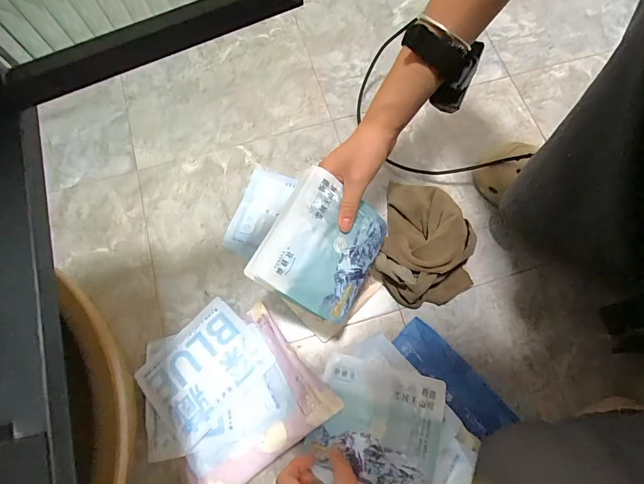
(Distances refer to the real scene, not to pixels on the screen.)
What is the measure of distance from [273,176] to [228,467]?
0.364 metres

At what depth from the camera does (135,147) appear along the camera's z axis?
55.5cm

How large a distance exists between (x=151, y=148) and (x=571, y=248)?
0.609 m

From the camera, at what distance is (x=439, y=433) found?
0.378 m

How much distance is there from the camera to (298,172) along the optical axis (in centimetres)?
53.7

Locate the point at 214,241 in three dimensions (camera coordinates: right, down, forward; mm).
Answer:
(-149, 0, 510)

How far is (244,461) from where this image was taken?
39.5cm

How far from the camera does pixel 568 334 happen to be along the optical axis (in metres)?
0.471

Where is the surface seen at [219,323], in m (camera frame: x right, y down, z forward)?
(-0.125, 0.100, 0.451)

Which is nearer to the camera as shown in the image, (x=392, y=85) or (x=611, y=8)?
(x=392, y=85)

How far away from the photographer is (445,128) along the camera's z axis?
0.567m

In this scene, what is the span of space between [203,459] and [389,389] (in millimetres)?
212

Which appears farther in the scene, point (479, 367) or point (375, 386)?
point (479, 367)

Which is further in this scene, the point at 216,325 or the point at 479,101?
the point at 479,101

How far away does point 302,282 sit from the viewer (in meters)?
0.375

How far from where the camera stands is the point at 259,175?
0.536 meters

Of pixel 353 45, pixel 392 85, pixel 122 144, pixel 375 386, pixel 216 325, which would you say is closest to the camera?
pixel 392 85

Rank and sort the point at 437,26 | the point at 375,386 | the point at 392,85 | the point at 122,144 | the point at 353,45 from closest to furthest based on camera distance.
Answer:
the point at 437,26 → the point at 392,85 → the point at 375,386 → the point at 122,144 → the point at 353,45

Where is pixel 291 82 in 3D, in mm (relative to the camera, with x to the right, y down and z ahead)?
(-48, -253, 587)

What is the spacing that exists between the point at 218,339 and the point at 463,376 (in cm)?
29.9

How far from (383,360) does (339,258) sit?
0.134m

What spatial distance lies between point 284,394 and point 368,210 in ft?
0.734

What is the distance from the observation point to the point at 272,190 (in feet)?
1.718
